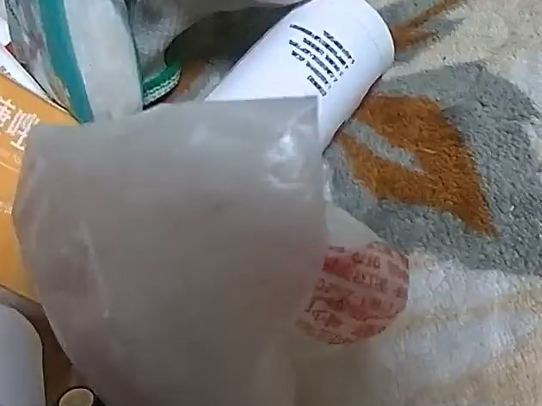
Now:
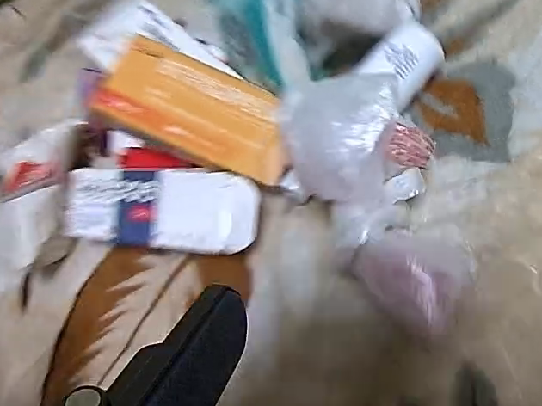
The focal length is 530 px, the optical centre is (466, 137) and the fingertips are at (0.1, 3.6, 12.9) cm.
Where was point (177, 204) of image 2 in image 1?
out of view
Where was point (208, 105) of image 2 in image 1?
out of view
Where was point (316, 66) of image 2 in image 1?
[150, 62]
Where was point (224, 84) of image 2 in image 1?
out of view
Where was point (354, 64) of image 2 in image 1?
[223, 68]
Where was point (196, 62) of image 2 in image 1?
out of view
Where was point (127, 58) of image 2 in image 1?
out of view
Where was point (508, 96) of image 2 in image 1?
[524, 136]
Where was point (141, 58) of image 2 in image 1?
out of view
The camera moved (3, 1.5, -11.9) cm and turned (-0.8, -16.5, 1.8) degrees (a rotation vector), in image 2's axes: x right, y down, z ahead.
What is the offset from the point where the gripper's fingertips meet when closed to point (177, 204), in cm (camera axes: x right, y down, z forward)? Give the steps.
In image 1: out of view, so can't triangulate
Depth ≈ 20.2 cm
Right of the camera ≈ -12.4 cm
Down from the camera ≈ 2.9 cm
From the fingertips = (right, down, depth) − fingertips = (-12.4, 2.9, 20.2) − (0.1, 3.6, 12.9) = (-12.5, -0.7, 7.3) cm
Is that point where the fingertips would close? no
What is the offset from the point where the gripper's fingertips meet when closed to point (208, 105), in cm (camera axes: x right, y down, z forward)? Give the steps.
In image 1: out of view, so can't triangulate
Depth ≈ 22.4 cm
Right of the camera ≈ -11.9 cm
Down from the camera ≈ -1.5 cm
From the fingertips = (right, down, depth) − fingertips = (-11.9, -1.5, 22.4) − (0.1, 3.6, 12.9) = (-12.0, -5.1, 9.5) cm
Is that point where the fingertips would close? no
